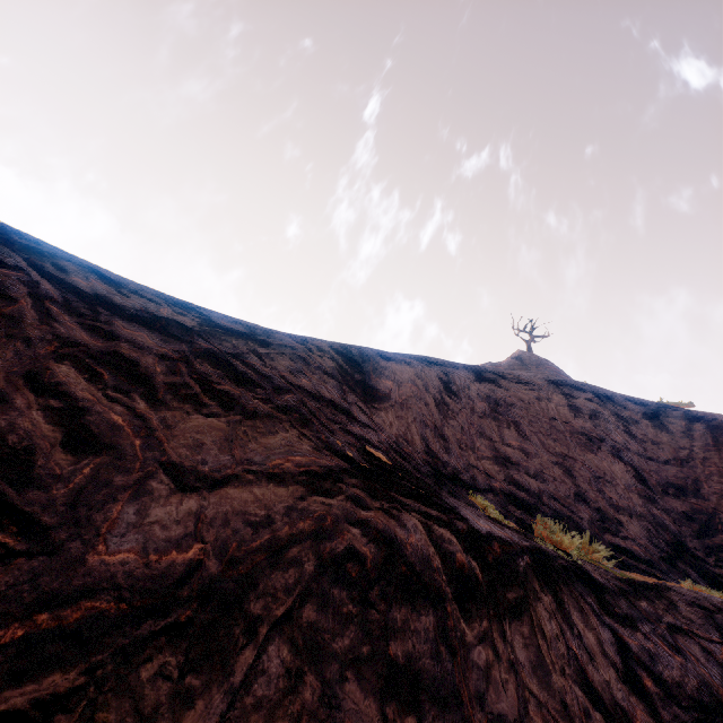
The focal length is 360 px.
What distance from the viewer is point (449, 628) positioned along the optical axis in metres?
2.55

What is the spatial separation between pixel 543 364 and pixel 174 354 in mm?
22705

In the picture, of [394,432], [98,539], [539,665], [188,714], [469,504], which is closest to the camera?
[188,714]

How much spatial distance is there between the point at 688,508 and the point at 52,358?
12.9 m

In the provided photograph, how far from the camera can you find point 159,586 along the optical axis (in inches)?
76.2

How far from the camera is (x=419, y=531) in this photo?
3.04 meters

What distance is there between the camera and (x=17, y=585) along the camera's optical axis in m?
1.64

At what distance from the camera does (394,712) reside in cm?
201

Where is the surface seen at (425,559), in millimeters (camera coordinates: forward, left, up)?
(2834, -500, -1554)

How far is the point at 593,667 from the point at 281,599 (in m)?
2.87

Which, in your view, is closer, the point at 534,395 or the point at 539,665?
the point at 539,665

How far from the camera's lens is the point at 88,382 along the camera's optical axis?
2908mm

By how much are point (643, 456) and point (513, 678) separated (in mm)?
10292

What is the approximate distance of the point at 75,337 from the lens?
3.22m

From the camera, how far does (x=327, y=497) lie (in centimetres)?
301

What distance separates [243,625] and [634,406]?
46.3 feet

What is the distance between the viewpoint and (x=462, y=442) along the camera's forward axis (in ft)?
26.6

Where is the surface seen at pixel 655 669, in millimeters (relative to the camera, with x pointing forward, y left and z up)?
(3377, -2749, -2876)

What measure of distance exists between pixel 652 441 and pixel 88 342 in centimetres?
1373

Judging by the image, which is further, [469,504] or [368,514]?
[469,504]

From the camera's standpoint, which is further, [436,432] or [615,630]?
[436,432]

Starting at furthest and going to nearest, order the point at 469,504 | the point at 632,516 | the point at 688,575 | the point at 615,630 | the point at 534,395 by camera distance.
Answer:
the point at 534,395, the point at 632,516, the point at 688,575, the point at 469,504, the point at 615,630

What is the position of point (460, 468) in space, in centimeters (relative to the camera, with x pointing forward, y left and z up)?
(713, -195, -211)
